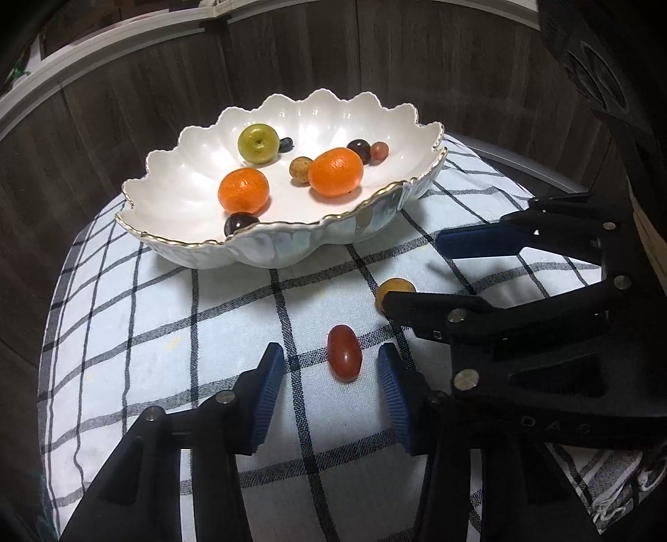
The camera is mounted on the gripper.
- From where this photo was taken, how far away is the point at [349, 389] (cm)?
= 12.3
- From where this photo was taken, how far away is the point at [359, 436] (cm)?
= 10.7
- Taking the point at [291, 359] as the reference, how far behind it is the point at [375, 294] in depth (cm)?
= 2.3
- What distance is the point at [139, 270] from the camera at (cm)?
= 18.7
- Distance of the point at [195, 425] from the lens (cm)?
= 6.1
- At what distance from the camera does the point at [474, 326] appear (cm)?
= 7.0
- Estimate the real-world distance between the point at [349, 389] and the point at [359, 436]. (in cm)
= 2.6
